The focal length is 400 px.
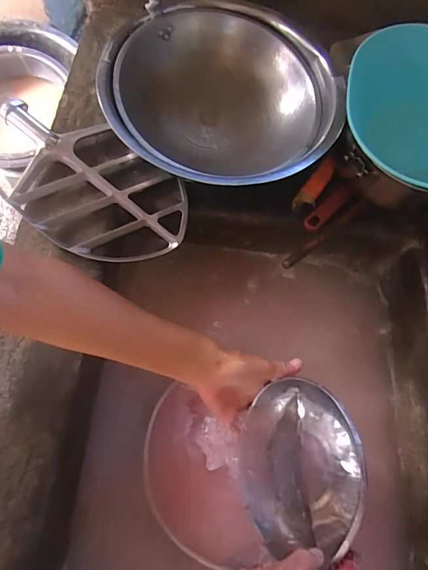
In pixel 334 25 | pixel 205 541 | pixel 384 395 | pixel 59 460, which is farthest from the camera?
pixel 334 25

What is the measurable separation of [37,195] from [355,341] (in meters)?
0.509

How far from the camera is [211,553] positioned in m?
0.534

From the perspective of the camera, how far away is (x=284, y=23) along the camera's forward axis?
0.558 meters

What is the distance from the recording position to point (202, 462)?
559 millimetres

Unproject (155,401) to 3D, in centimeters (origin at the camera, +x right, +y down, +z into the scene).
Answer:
(-8.3, 15.1, 56.1)

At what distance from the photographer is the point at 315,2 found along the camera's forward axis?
644 mm

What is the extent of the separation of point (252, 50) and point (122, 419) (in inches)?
22.45

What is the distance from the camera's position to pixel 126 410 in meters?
0.563

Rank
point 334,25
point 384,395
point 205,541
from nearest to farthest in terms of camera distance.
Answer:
point 205,541 → point 384,395 → point 334,25

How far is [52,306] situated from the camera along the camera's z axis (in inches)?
13.78

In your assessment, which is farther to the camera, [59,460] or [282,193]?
[282,193]

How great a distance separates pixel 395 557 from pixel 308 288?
13.58 inches

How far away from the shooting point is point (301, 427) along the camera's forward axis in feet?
1.448

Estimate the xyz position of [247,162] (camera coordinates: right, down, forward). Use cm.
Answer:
(4.6, -18.2, 55.8)

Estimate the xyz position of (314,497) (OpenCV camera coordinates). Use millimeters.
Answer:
(91, 194, 416)

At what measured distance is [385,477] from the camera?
1.910 ft

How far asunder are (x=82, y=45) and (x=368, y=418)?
732 millimetres

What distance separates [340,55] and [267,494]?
712mm

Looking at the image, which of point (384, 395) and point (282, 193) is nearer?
point (282, 193)

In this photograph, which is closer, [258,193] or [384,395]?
[258,193]

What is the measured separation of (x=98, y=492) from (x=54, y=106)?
1.102 metres

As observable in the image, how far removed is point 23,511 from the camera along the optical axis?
43.8 centimetres
